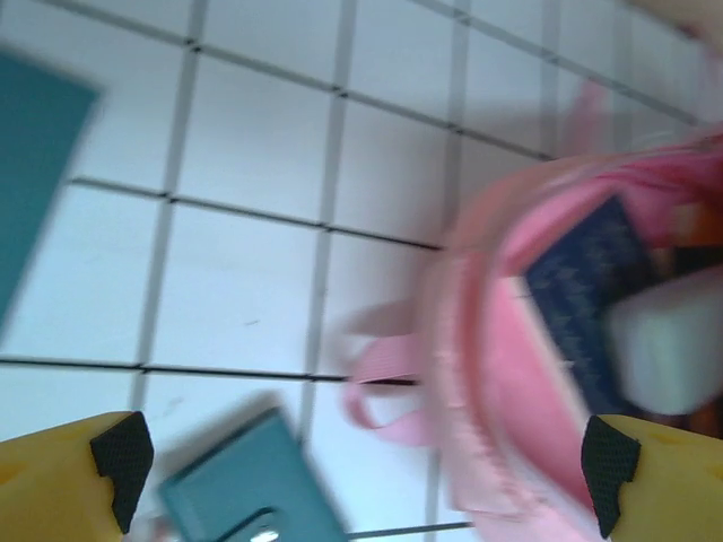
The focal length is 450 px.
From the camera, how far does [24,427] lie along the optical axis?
0.740 feet

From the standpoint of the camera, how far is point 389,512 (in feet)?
0.989

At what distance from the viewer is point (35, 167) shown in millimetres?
233

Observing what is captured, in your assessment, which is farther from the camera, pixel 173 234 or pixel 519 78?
pixel 519 78

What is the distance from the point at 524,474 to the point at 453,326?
8.0 centimetres

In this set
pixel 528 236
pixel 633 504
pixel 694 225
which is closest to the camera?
pixel 633 504

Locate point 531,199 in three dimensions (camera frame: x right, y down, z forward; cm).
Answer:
(10.1, -4.4, 26.2)

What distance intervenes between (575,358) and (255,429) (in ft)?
0.691

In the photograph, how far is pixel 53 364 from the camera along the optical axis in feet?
0.767

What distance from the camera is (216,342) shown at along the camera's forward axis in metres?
0.268

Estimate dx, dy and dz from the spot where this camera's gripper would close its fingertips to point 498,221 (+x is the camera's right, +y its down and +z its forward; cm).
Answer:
(8.0, -6.4, 16.6)

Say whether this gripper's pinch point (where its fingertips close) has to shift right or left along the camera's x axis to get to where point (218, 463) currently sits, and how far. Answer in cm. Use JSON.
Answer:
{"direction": "left", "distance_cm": 8.1}

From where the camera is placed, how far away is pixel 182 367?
259 millimetres

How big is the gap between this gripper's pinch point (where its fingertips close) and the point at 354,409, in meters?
0.211

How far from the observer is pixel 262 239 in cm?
28.6

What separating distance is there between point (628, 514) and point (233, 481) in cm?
22.3

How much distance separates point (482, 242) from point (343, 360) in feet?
0.394

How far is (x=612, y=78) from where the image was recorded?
0.445 m

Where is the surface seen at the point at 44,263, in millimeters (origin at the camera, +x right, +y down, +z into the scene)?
(-168, -5, 237)

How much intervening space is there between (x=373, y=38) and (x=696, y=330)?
11.82 inches

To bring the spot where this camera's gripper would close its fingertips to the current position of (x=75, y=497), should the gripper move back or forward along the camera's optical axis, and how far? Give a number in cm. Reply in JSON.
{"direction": "back", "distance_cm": 2.3}

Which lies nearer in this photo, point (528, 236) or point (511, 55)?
point (528, 236)

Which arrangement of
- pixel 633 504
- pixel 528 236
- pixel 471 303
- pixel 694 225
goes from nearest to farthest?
1. pixel 633 504
2. pixel 471 303
3. pixel 528 236
4. pixel 694 225

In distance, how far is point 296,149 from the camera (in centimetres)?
30.1

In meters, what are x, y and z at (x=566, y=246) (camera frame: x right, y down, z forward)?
(0.140, -0.018, 0.302)

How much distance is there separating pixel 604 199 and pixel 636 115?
20.1 cm

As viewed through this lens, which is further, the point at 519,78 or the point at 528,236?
the point at 519,78
